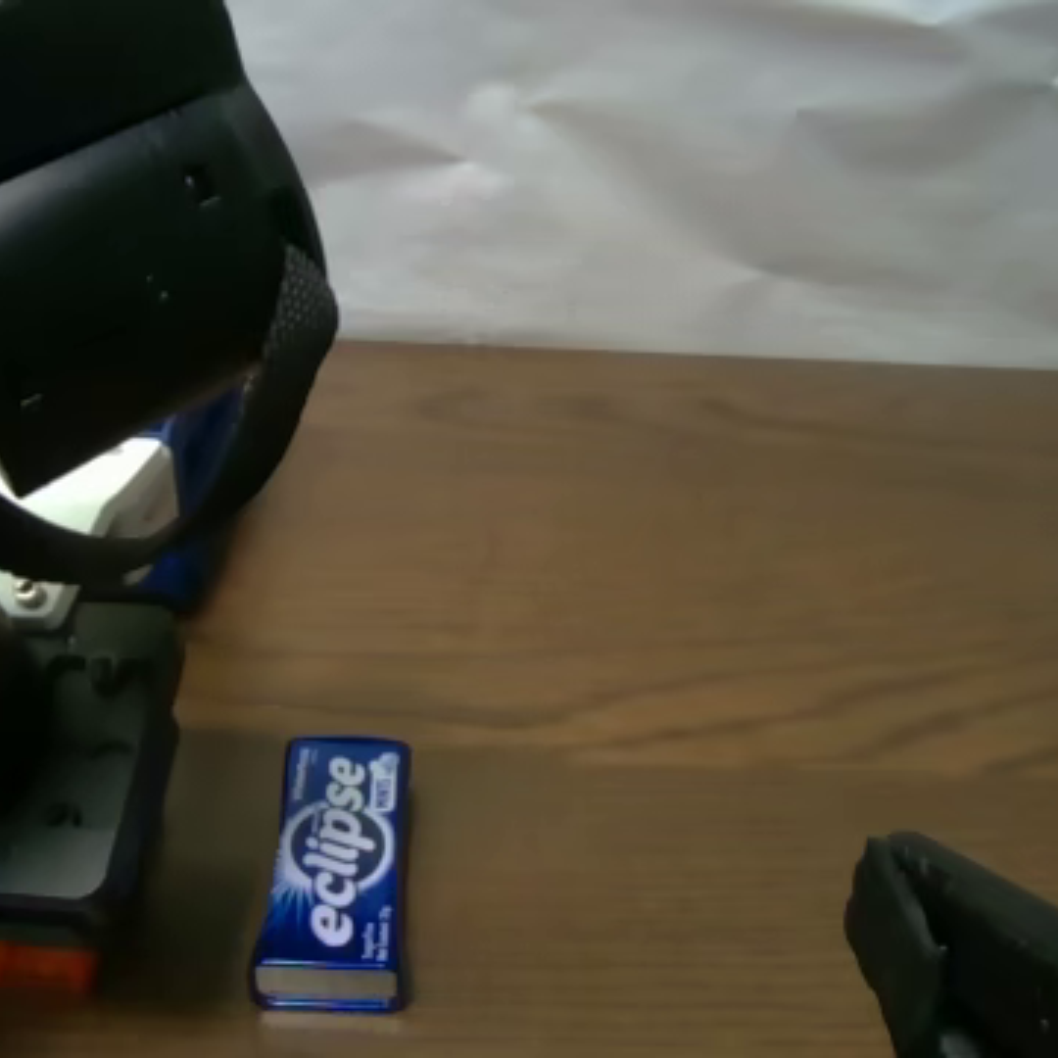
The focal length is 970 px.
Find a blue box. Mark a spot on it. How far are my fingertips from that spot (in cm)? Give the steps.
Where the fingertips would meet: pixel (417, 833), depth ≈ 9.9 cm
Blue box: pixel (324, 965), depth ≈ 24.0 cm
Forward = object depth - fingertip depth = 24.0 - 9.9 = 14.1 cm
Right of the fingertips ≈ -2.3 cm
Down from the fingertips ≈ 7.6 cm
Distance = sqrt(forward^2 + right^2 + down^2) = sqrt(14.1^2 + (-2.3)^2 + 7.6^2) = 16.2 cm
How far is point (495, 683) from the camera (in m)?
0.356
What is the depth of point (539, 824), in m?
0.303
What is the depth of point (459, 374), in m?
0.578
